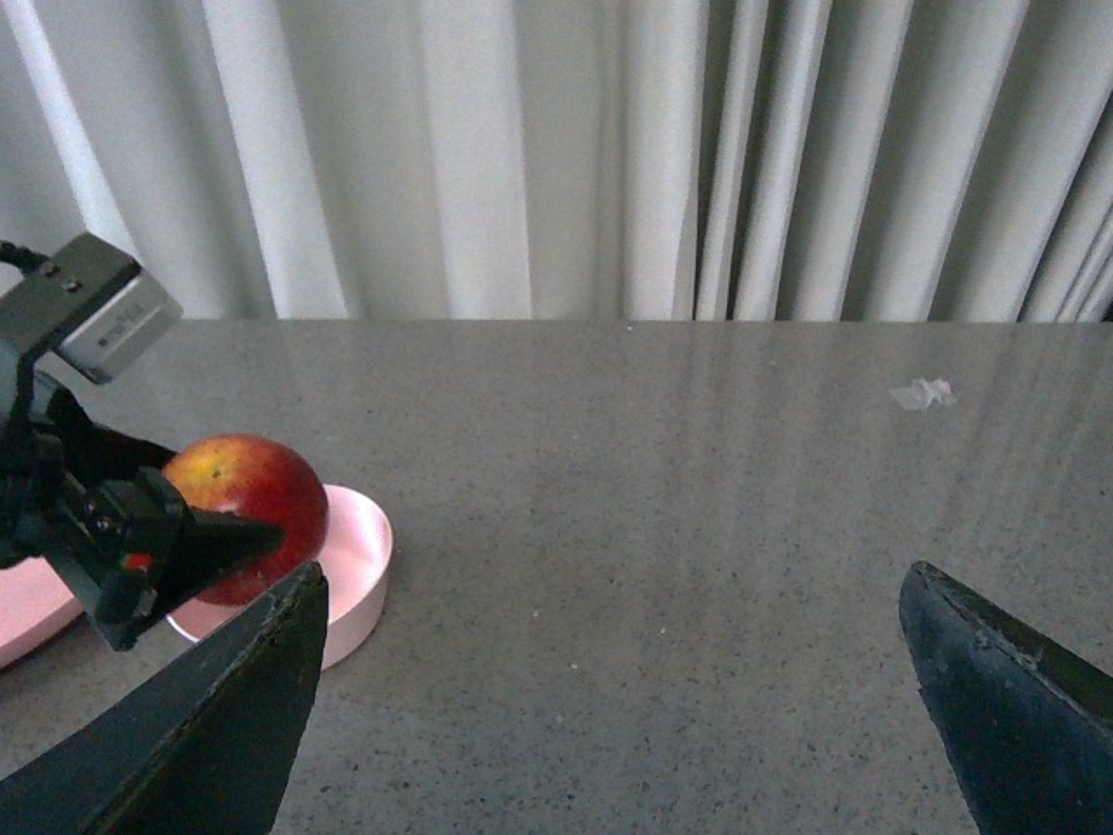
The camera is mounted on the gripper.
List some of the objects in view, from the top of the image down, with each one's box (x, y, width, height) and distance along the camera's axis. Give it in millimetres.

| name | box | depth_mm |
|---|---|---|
| white curtain | [0, 0, 1113, 322] | 642 |
| pink plate | [167, 485, 226, 185] | 413 |
| pink plate | [0, 557, 82, 111] | 395 |

